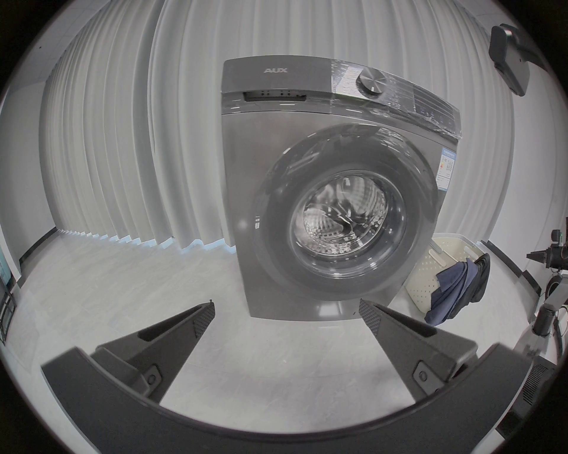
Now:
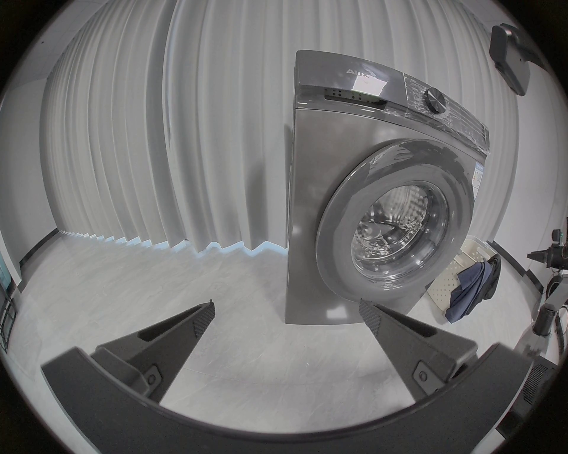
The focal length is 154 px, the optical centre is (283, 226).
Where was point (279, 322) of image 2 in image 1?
[246, 316]
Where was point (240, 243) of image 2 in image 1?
[221, 241]
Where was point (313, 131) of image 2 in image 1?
[238, 132]
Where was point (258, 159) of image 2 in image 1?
hidden
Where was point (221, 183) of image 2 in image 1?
[200, 183]
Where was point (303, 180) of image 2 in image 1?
[235, 177]
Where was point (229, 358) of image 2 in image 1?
[196, 346]
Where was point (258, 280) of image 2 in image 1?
[233, 276]
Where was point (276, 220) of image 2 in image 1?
hidden
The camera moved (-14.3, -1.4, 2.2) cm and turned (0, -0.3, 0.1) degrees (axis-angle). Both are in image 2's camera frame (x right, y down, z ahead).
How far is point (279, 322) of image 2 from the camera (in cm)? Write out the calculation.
In image 1: (246, 316)
Lens distortion: too large to triangulate
Estimated depth ≈ 59.6 cm
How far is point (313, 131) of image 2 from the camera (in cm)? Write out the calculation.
In image 1: (238, 132)
Lens distortion: too large to triangulate
Estimated depth ≈ 25.1 cm
